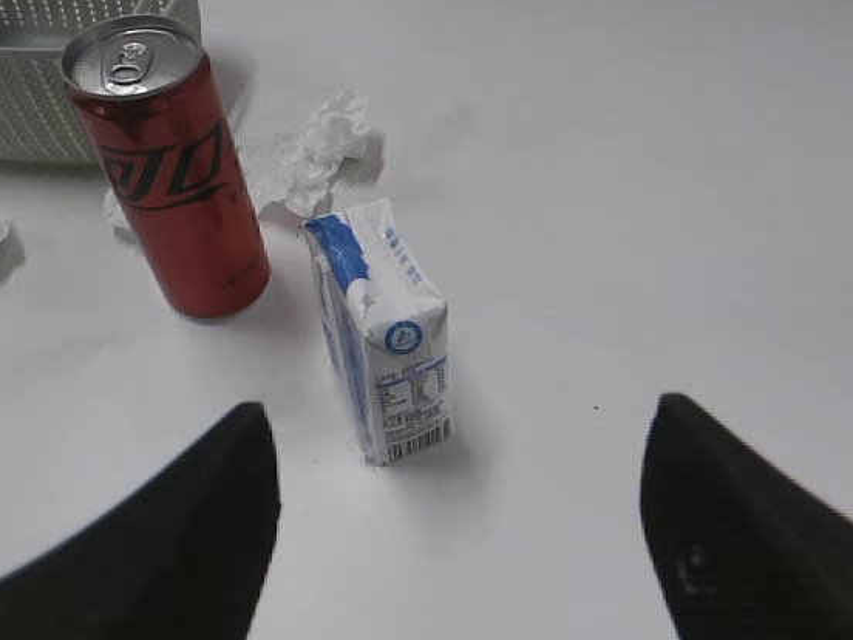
gripper advance to level with the carton near <385, 339>: 14.5 cm
gripper lateral delta to the carton near <385, 339>: 2.7 cm to the left
